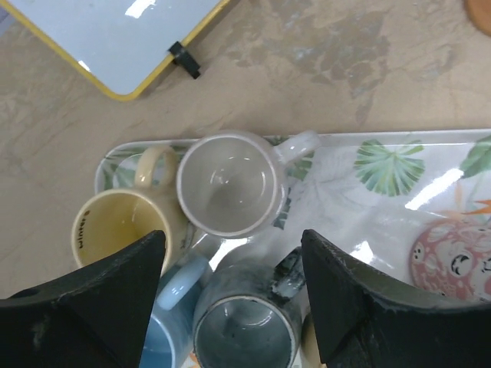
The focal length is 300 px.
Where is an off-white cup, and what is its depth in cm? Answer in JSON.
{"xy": [232, 189], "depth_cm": 31.3}
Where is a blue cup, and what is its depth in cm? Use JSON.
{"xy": [167, 346], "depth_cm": 25.3}
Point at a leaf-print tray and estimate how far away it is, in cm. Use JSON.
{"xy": [370, 191], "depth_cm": 30.6}
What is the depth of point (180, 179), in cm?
23.0
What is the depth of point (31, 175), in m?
0.332
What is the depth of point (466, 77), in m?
0.301
